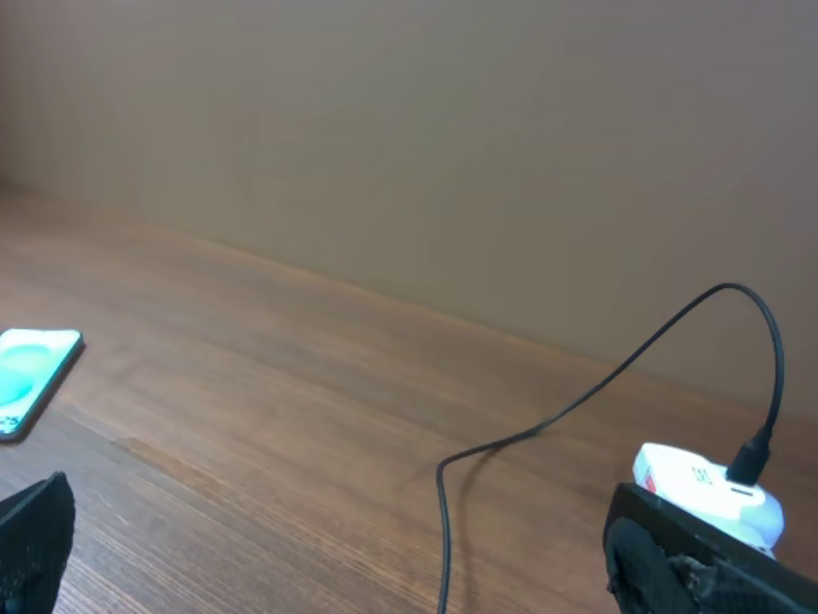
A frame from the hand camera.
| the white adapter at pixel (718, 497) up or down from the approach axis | down |
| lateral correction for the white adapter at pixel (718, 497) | right |
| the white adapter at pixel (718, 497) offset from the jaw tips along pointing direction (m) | 0.13 |
